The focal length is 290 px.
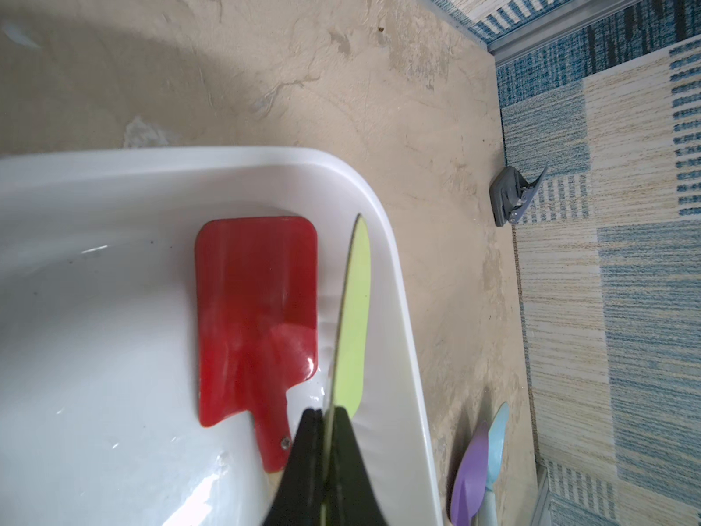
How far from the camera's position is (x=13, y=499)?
8.7cm

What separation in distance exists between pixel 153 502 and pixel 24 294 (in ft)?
0.30

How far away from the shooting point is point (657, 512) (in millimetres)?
525

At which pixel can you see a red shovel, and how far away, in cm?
(257, 309), 14.1 cm

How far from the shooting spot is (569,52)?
18.68 inches

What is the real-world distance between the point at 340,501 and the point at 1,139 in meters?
0.15

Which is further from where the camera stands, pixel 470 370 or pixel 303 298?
pixel 470 370

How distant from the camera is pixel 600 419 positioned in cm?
54.5

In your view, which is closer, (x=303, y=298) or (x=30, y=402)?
(x=30, y=402)

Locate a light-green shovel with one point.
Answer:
[354, 309]

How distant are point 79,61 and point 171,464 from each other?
6.28 inches

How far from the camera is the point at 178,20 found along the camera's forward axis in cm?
13.2

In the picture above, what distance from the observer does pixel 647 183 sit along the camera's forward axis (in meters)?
0.45

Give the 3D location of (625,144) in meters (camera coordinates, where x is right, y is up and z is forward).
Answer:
(0.396, 0.161, 0.457)

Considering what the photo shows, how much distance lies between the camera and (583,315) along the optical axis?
0.53m

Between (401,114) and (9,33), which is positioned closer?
(9,33)

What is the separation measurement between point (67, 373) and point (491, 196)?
471 mm

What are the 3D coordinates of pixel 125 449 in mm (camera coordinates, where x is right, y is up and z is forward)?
(-89, -69, 110)

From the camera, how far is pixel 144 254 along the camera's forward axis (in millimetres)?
116
